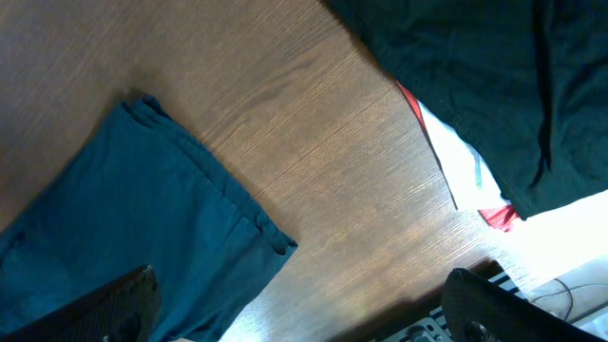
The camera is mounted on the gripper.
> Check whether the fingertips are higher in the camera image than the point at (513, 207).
no
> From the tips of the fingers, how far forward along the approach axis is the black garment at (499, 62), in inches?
9.3 inches
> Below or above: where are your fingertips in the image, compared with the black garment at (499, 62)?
below
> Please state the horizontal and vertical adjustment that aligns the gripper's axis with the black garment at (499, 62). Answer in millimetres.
186 millimetres to the right and 44 millimetres up
